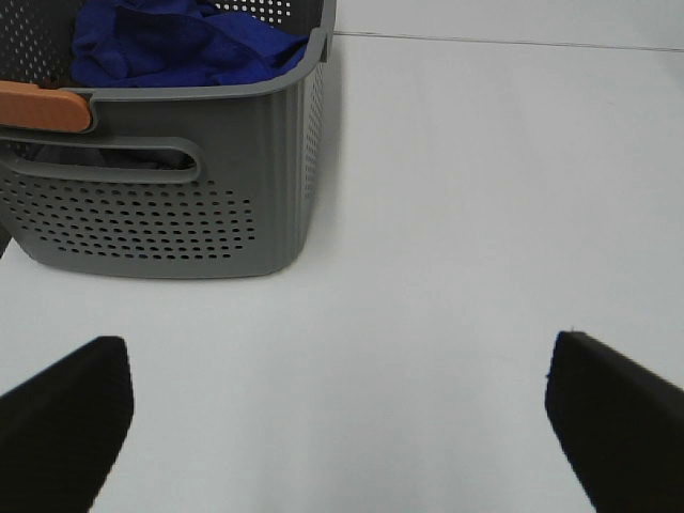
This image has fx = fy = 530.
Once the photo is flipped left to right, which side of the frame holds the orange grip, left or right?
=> Right
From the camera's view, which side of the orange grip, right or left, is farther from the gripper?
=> Left
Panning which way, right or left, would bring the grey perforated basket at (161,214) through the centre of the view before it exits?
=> Left
